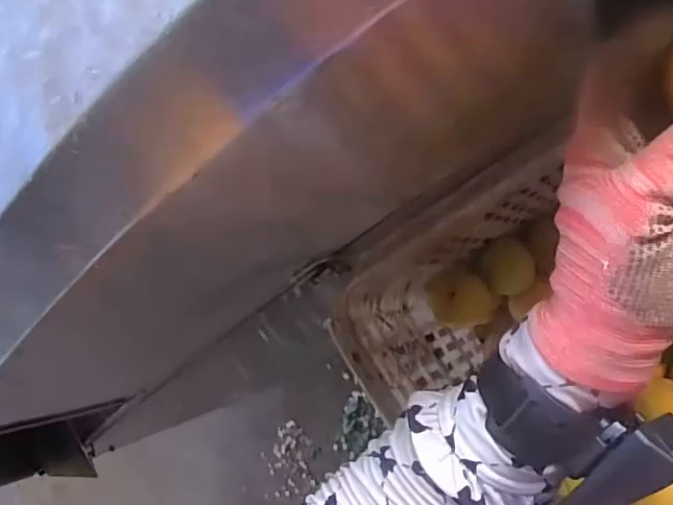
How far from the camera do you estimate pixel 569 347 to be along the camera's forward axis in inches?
9.74

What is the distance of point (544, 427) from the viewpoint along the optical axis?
0.859 feet

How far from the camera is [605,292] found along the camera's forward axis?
23.1 cm

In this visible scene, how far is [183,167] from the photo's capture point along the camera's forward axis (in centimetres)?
23.1

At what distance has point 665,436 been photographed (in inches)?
9.70

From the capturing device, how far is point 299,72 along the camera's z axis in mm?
208

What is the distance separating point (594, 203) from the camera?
0.762ft
